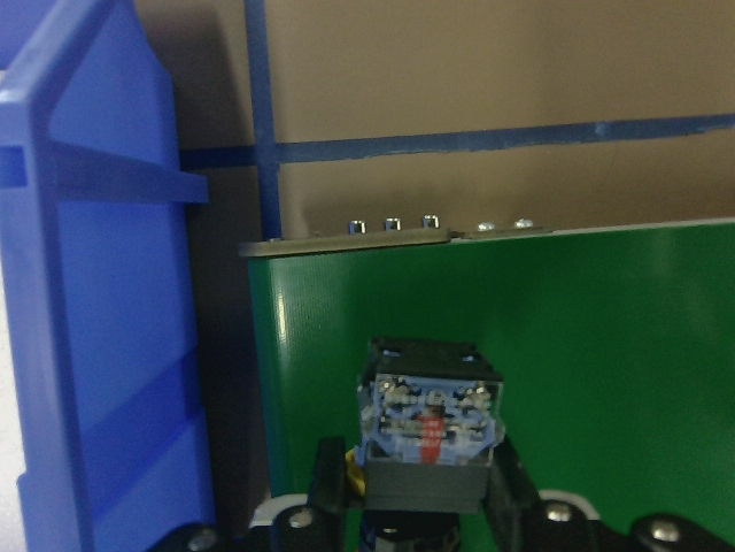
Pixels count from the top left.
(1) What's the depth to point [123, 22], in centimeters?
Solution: 19.3 cm
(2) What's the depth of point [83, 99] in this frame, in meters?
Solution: 0.159 m
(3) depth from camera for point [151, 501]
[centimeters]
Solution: 19.7 cm
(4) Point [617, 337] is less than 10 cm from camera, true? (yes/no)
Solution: no
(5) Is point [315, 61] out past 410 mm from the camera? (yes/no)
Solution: no
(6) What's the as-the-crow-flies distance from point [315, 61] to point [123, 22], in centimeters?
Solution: 8.3 cm
